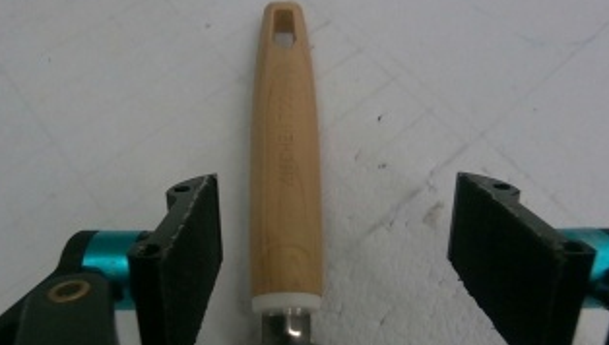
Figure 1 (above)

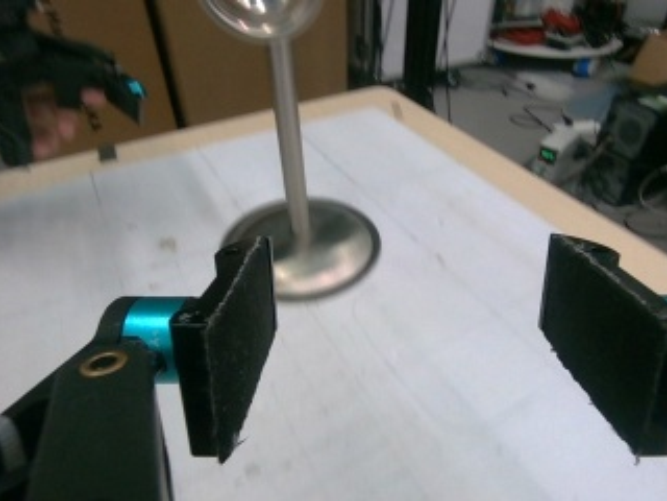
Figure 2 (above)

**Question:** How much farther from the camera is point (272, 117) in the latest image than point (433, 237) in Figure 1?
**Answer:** 53.3 centimeters

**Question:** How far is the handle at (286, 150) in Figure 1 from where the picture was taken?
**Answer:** 13.7 centimeters

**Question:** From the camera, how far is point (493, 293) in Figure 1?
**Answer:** 8.6 centimeters

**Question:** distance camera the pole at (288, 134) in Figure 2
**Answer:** 34.8 centimeters

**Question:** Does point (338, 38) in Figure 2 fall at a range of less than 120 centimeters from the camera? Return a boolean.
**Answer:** false

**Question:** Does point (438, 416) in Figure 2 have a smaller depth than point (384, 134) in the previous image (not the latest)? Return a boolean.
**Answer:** false

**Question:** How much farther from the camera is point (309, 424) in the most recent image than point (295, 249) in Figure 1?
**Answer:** 16.6 centimeters

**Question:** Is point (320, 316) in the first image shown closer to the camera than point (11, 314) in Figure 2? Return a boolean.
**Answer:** true

